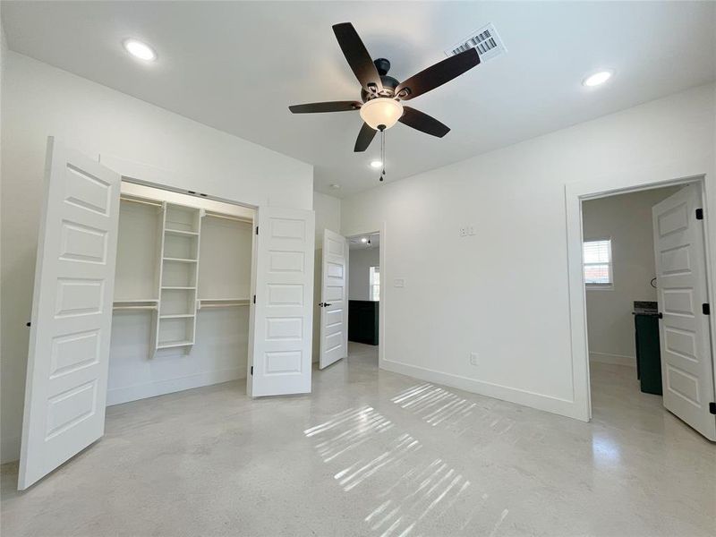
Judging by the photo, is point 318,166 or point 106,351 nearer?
point 106,351

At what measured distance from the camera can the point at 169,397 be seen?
3250mm

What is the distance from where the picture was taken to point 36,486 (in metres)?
1.76

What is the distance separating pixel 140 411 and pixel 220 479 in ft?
5.25

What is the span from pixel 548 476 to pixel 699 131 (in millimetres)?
2888

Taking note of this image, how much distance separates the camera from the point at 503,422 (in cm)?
271

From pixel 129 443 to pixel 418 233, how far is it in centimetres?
374

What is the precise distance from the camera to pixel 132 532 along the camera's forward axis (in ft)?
4.75

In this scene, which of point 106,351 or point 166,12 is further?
point 106,351

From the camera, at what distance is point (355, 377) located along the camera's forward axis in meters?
4.09

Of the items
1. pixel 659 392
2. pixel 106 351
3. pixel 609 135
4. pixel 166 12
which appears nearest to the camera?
pixel 166 12

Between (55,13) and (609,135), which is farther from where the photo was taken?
(609,135)

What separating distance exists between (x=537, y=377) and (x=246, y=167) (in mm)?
3852

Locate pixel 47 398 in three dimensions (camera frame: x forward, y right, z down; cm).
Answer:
(185, -192, 81)

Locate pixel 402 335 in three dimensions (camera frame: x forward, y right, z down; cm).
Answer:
(431, 64, 96)

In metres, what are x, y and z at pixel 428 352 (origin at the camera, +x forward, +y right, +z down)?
(4.00, 0.94, 1.12)

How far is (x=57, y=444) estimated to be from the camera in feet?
6.27

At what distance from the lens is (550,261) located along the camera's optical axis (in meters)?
3.04

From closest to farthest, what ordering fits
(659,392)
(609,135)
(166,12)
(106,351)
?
(166,12) < (106,351) < (609,135) < (659,392)

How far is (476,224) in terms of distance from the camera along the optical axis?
3.65m

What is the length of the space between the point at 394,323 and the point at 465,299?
1.16 m

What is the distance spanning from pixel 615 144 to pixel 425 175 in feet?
6.69

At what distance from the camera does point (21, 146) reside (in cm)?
215
